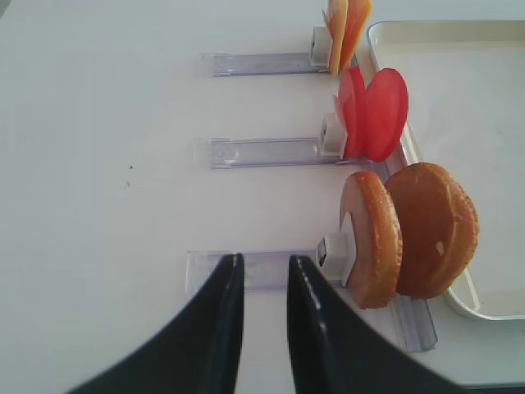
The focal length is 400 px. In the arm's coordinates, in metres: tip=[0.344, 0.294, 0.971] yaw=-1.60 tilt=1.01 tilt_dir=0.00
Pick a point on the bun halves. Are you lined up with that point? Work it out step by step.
Bun halves: at (410, 234)
Spot straight below the gripper: (275, 390)
Offset right in the image ≈ 0.099 m
Offset up in the image ≈ 0.089 m
Image right, in the arm's axes = (cos(yaw), sin(yaw)) = (cos(-1.60), sin(-1.60)) = (-0.029, -1.000)
Image up, in the arm's axes = (-sin(yaw), cos(yaw)) = (1.000, -0.029)
Move = offset right · image right + offset up · image up = 0.099 · (-0.029, -1.000) + 0.089 · (1.000, -0.029) = (0.086, -0.102) m
New position = tip + move = (0.344, 0.294) + (0.086, -0.102) = (0.430, 0.192) m
Length of the move = √(0.086² + (-0.102)²) = 0.133 m
Lined up (within 0.02 m)? 0.133 ≥ 0.02, so no
